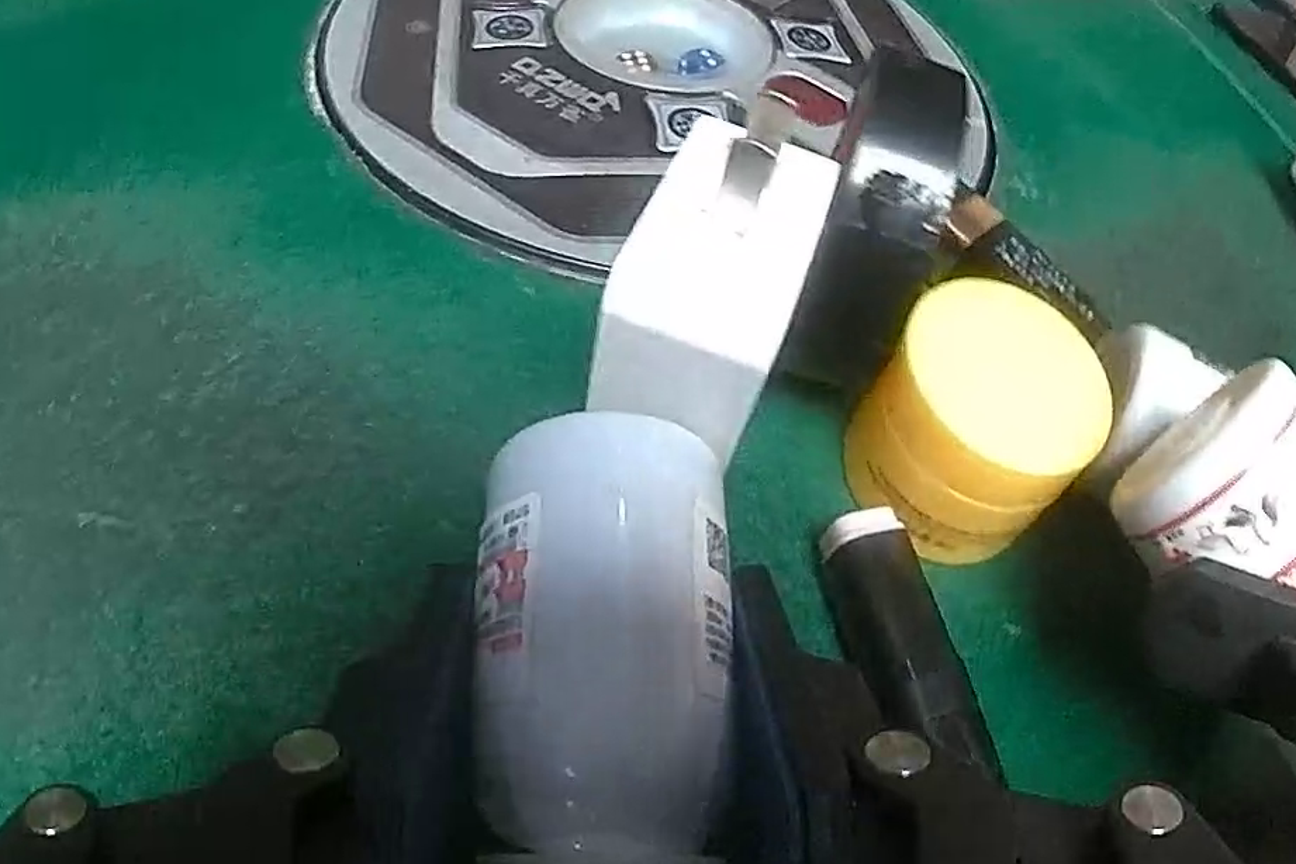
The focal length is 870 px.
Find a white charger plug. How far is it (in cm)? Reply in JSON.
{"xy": [709, 291], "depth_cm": 10.9}
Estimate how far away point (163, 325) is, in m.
0.16
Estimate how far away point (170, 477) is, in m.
0.14
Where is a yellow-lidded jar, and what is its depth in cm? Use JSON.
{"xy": [999, 391], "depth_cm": 12.7}
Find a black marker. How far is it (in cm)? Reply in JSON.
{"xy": [884, 604], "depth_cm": 12.5}
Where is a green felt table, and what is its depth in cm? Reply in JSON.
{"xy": [47, 193], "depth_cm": 17.6}
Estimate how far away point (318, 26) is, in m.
0.23
